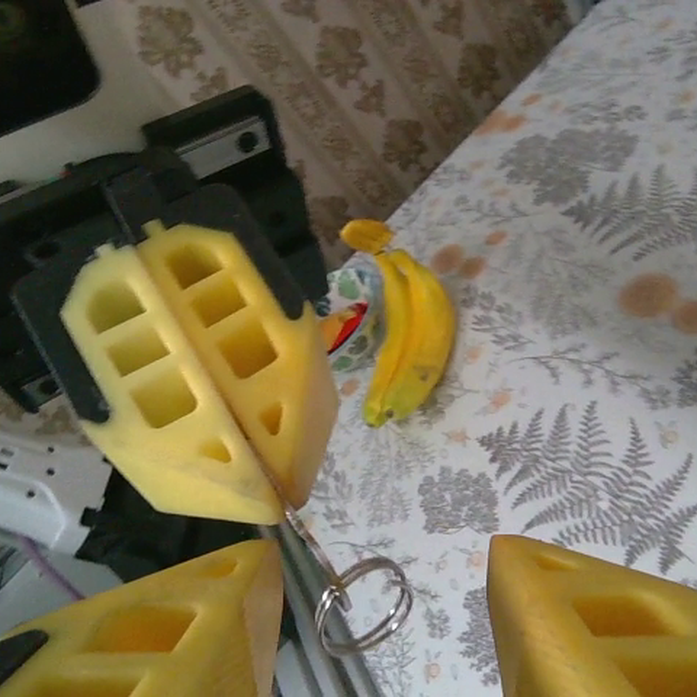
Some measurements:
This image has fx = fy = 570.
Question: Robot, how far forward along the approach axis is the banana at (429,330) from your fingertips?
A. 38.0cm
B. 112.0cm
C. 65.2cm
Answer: A

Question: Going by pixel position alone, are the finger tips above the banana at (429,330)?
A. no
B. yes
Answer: A

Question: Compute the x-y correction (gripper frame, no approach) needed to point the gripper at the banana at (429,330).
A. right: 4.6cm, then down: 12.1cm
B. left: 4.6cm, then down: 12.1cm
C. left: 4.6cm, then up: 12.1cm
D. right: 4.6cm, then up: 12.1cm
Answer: A

